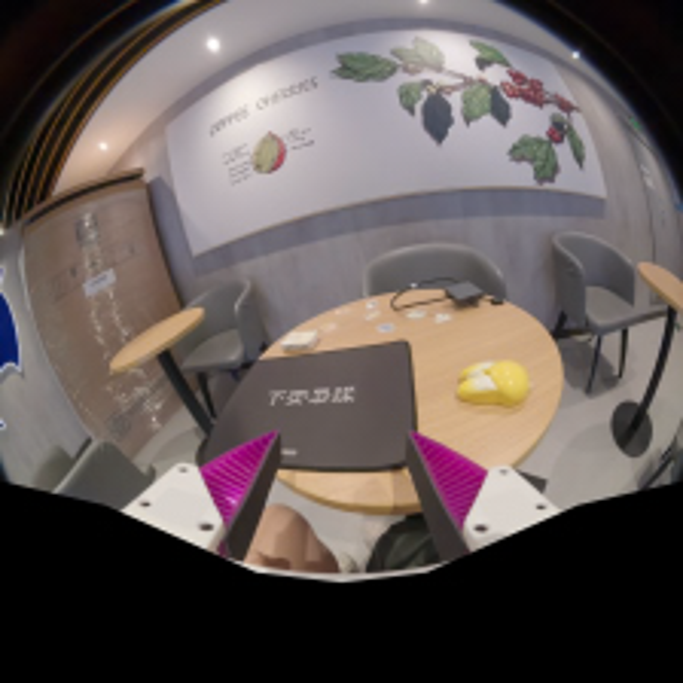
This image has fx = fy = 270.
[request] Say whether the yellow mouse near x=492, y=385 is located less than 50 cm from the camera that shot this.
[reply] yes
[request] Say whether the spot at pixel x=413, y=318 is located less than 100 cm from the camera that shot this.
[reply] yes
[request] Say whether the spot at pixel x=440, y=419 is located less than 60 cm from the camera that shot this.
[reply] yes
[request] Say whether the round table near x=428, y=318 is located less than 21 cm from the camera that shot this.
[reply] no
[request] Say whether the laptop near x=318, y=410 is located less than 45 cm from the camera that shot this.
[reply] yes
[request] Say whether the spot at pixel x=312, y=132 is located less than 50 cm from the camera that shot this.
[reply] no
